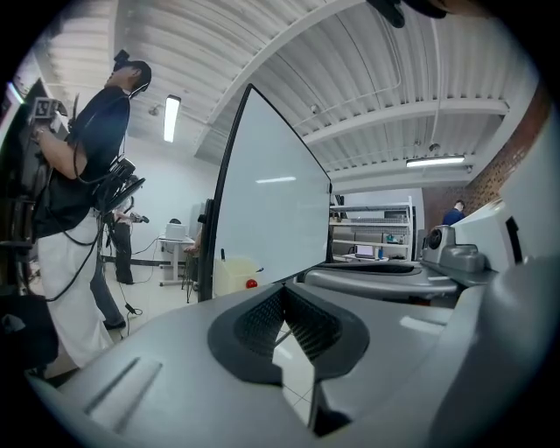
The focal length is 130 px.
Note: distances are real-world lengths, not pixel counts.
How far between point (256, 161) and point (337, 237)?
4.392 m

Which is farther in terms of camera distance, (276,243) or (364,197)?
(364,197)

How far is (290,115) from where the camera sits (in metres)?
1.787

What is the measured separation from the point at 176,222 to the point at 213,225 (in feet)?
9.529

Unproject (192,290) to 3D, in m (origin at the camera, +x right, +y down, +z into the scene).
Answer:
(-1.391, 1.096, 1.729)

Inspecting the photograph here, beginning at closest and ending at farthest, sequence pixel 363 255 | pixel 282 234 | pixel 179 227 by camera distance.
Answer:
pixel 282 234, pixel 179 227, pixel 363 255

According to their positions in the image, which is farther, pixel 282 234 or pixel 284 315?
pixel 282 234

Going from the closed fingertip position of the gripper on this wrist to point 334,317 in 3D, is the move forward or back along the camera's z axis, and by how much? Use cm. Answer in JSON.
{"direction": "back", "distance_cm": 5.1}

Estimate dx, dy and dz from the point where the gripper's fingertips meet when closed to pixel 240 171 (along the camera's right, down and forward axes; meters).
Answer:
(-0.152, -0.235, 0.331)

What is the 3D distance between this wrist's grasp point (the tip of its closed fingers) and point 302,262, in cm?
78.8

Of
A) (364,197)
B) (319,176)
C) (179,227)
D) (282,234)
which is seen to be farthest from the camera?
(364,197)

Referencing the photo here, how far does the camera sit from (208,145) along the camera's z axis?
266.6cm

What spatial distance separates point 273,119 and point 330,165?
3.101 m

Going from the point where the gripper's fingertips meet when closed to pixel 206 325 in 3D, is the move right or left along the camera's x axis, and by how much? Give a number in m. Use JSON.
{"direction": "left", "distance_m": 0.045}

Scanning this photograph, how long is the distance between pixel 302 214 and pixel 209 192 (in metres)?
3.195

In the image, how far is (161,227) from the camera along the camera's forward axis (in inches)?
91.45

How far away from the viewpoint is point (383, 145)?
2.008 m

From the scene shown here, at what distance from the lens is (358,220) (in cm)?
384.1

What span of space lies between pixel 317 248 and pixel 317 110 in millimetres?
2006

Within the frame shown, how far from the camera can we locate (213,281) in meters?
0.348

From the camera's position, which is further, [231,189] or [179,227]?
[179,227]

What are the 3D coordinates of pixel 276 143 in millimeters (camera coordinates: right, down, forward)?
(-23, -393, 605)

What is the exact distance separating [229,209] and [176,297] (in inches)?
78.87

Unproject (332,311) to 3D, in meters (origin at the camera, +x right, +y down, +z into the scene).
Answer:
(0.029, 0.050, 0.064)

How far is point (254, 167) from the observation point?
1.624 feet

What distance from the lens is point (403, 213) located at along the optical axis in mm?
2676

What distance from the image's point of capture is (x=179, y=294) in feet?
5.062
